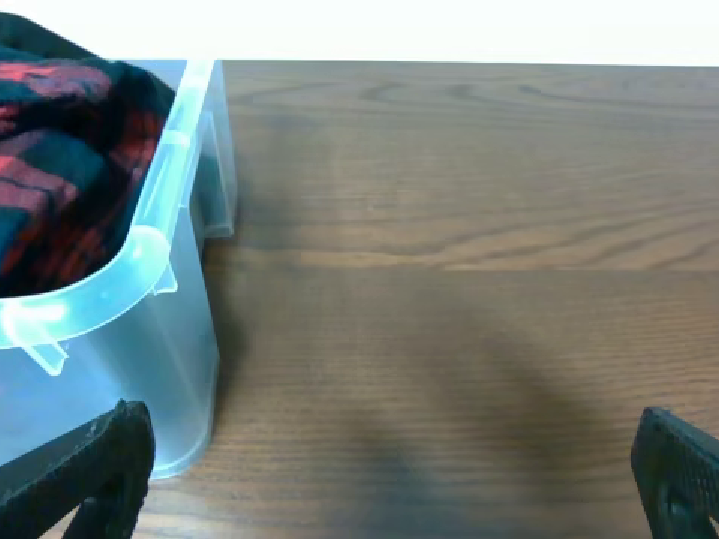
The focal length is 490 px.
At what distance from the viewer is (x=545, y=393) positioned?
0.255 meters

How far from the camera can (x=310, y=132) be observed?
457 millimetres

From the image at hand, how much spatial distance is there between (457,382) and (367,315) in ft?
0.227

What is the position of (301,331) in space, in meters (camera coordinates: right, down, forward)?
(-0.034, 0.037, 0.291)

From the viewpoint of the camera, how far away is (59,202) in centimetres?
19.0

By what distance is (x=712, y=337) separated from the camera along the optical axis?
27.6cm

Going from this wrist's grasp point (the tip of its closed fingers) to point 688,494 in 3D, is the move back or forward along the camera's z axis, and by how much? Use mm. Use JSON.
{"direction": "back", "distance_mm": 20}

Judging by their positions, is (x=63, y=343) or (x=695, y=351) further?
(x=695, y=351)

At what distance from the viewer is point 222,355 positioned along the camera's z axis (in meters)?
0.281

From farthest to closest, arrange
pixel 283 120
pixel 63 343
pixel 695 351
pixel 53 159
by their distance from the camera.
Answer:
pixel 283 120
pixel 695 351
pixel 53 159
pixel 63 343

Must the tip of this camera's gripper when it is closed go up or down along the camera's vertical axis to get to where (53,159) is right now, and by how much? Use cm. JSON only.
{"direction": "up", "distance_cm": 7.8}

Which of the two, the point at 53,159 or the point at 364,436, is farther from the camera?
the point at 364,436

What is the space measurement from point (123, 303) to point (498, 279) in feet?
0.779

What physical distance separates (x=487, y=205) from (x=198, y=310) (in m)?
0.233

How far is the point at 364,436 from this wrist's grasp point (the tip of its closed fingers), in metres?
0.156

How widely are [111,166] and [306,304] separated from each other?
131 mm

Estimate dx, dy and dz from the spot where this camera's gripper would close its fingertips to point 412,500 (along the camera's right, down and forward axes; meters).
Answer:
(0.018, 0.071, 0.125)

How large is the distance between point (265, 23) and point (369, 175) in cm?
27.8

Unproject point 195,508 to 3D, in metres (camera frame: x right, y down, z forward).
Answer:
(-0.073, 0.107, 0.222)

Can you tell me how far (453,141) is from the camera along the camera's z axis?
44.1cm

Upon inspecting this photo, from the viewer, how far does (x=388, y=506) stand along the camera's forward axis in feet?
0.716

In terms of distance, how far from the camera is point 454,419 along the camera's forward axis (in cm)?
24.7

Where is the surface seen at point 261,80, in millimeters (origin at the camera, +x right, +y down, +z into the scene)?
(-107, -209, 541)

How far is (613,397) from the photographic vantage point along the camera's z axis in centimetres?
25.1

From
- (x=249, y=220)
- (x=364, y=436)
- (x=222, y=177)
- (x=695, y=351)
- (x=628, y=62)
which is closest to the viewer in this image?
(x=364, y=436)

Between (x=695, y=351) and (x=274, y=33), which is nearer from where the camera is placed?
(x=695, y=351)
